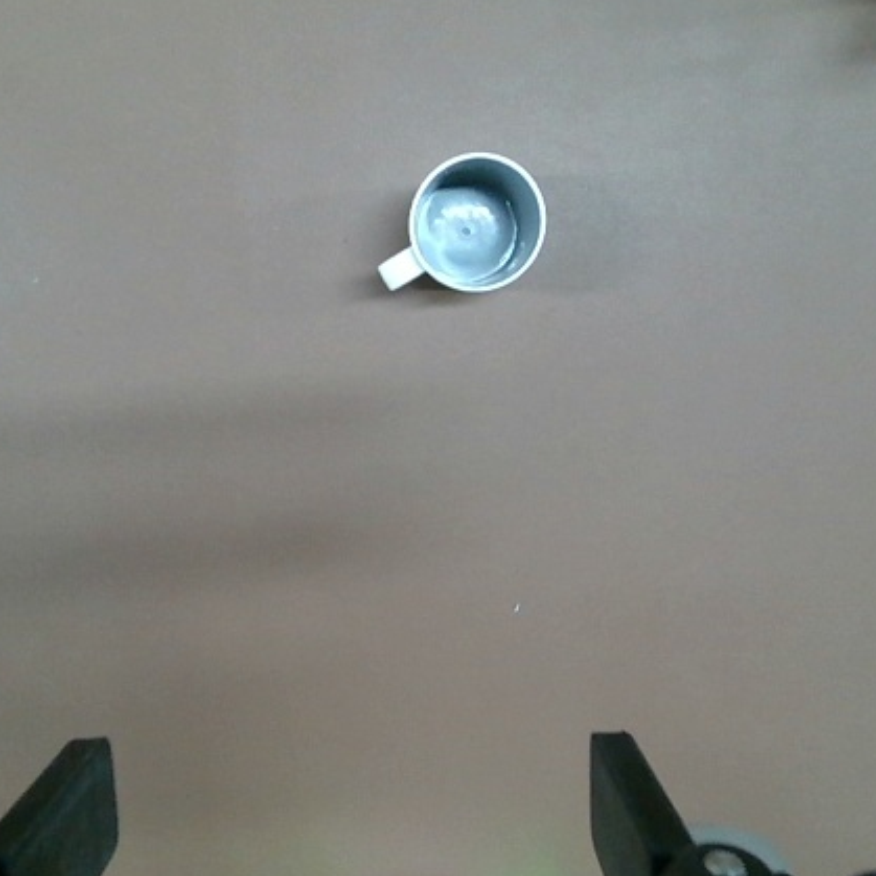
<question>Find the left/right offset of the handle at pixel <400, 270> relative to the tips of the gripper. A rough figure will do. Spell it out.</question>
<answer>one centimetre right</answer>
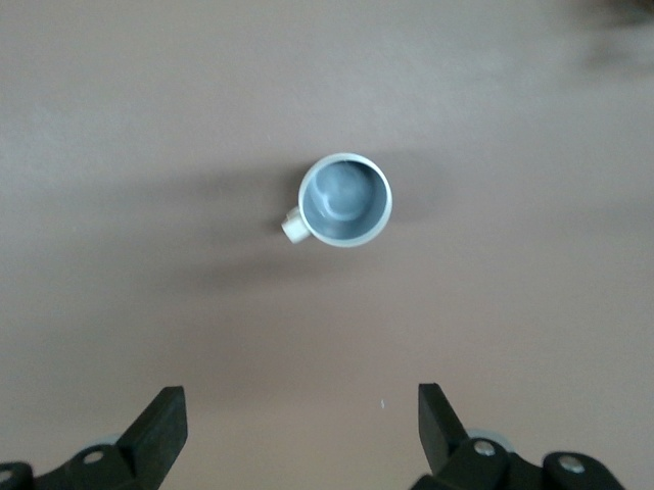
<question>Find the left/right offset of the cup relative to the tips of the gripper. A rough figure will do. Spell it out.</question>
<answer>three centimetres right</answer>
